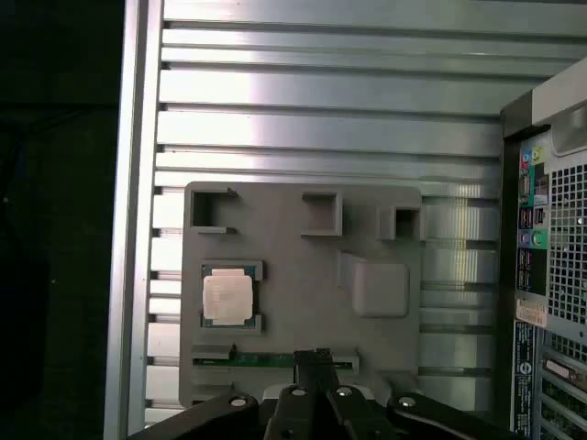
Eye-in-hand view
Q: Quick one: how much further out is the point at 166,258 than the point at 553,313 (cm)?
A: approximately 6.5 centimeters
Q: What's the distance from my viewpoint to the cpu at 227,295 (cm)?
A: approximately 31.7 centimeters
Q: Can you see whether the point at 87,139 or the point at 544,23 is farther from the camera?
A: the point at 87,139
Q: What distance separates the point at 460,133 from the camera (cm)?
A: approximately 34.3 centimeters
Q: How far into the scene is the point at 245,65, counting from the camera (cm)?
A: approximately 34.5 centimeters
